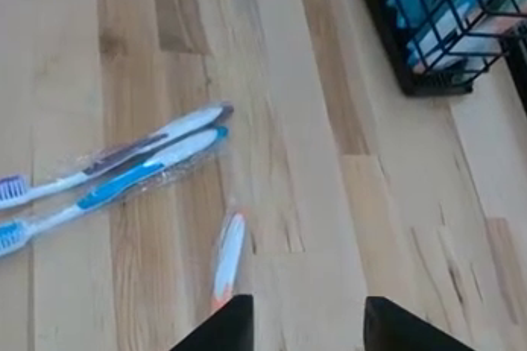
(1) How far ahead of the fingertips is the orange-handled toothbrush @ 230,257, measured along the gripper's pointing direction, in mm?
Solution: 203 mm or so.
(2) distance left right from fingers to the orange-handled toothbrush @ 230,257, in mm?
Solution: I'd say 33 mm left.
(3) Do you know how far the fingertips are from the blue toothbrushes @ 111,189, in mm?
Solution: The gap is 232 mm.
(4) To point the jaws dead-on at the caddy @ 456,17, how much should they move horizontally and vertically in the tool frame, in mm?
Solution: The in-plane displacement from the gripper axis to the caddy @ 456,17 amounts to 139 mm right and 77 mm up.
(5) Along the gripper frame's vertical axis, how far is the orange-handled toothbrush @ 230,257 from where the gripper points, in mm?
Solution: It's 75 mm down.
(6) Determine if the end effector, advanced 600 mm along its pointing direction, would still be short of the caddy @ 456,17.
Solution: no
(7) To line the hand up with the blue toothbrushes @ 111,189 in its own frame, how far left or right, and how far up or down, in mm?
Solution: The gripper should go 106 mm left and 29 mm down.
